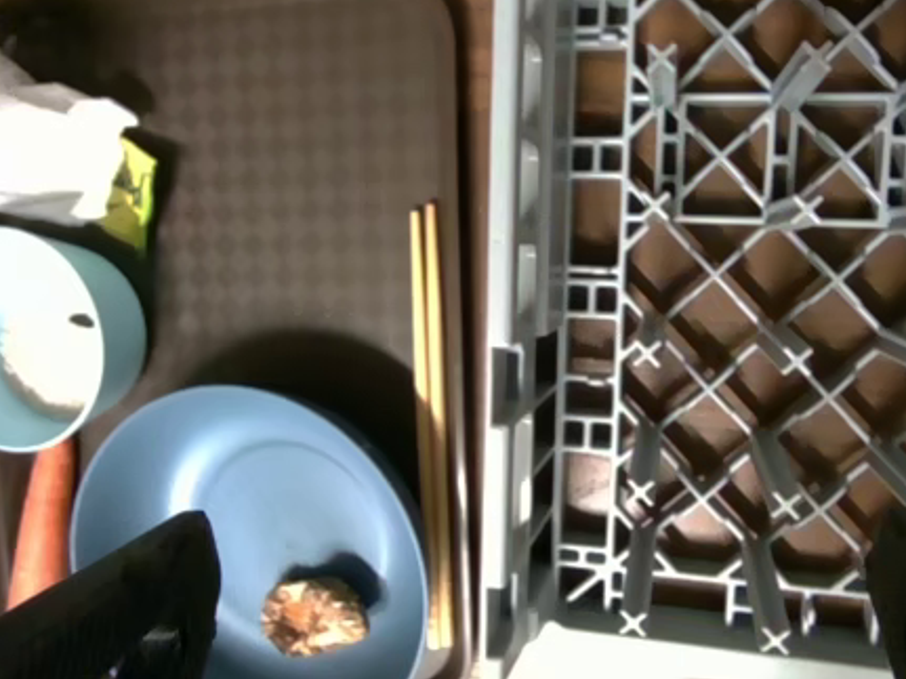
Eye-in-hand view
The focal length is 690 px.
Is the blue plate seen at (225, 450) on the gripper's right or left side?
left
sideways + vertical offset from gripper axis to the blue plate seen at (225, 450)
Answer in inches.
7.3 left, 6.2 down
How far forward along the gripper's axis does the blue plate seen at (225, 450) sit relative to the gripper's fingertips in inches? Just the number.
9.7
